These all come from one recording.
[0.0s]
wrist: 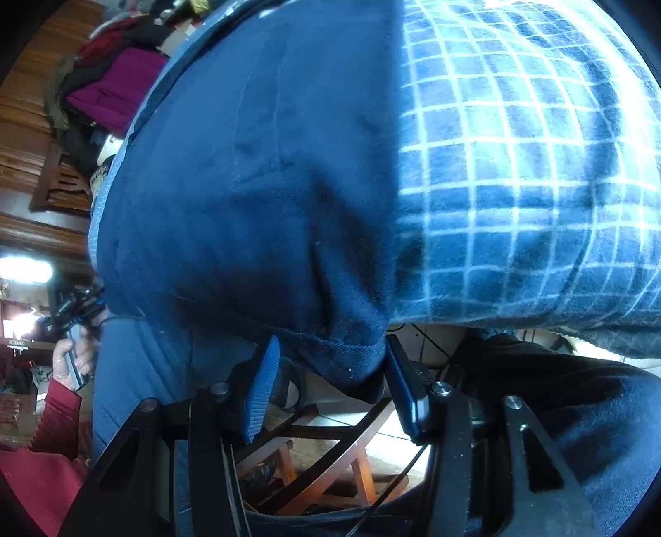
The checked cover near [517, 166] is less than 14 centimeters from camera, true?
yes

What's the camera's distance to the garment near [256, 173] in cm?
10.4 centimeters

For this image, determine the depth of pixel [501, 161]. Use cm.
6.2 centimeters

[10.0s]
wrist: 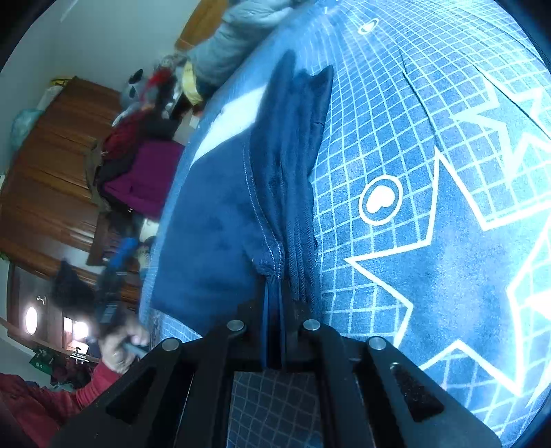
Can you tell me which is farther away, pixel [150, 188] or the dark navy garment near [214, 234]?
pixel [150, 188]

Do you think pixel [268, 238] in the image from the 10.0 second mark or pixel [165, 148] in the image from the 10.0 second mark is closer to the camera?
pixel [268, 238] in the image from the 10.0 second mark

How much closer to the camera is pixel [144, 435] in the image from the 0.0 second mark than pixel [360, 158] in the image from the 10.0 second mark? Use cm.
6.1 centimeters

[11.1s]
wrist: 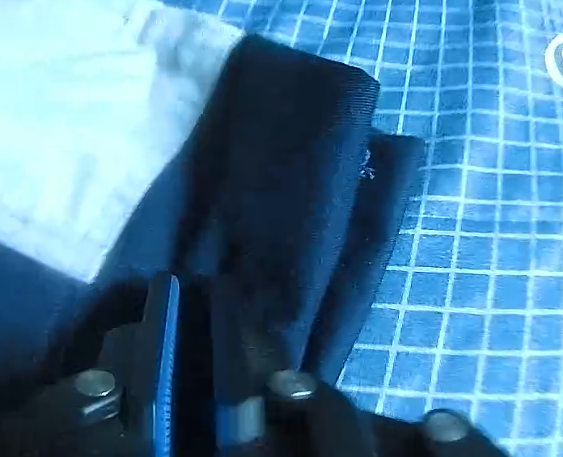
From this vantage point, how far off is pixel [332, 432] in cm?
6.9 centimeters

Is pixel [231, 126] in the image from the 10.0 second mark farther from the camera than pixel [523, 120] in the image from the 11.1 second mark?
yes

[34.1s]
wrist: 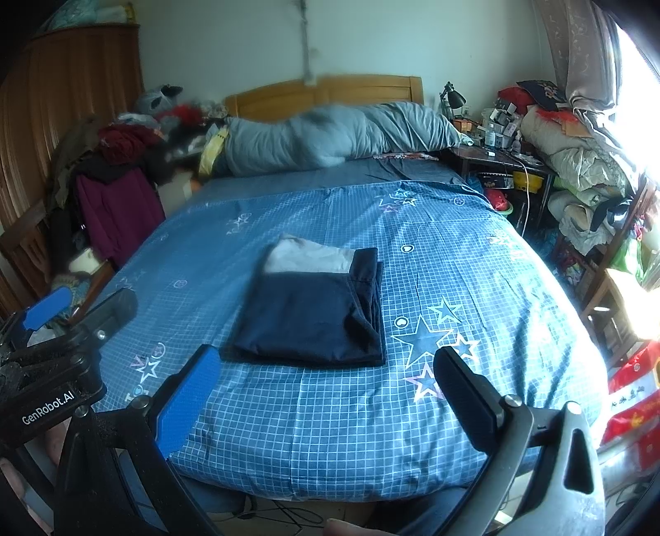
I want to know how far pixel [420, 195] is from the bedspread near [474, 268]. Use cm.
44.4 centimeters

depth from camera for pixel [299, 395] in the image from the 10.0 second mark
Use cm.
9.0 centimeters

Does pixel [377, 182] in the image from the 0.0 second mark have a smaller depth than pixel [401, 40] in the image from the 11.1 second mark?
yes

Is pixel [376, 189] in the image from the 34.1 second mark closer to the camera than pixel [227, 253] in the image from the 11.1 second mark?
no

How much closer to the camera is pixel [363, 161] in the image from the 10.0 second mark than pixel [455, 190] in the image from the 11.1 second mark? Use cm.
4.3 centimeters

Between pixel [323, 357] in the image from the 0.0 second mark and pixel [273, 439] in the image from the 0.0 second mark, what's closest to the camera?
pixel [323, 357] in the image from the 0.0 second mark

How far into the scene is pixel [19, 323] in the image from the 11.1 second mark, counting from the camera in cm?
11.0 centimeters

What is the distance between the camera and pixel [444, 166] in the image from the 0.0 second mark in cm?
7.2 centimeters

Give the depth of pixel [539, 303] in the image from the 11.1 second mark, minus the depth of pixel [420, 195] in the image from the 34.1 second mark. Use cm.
-75.4 centimeters

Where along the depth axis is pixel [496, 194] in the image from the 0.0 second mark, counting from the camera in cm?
6.8 centimeters

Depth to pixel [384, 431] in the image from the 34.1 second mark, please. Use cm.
31.0 centimeters

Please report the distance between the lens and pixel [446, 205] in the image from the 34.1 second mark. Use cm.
82.5 centimeters

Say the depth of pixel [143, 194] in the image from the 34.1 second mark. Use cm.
108.4 centimeters

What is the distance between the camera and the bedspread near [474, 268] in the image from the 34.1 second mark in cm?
54.6 centimeters

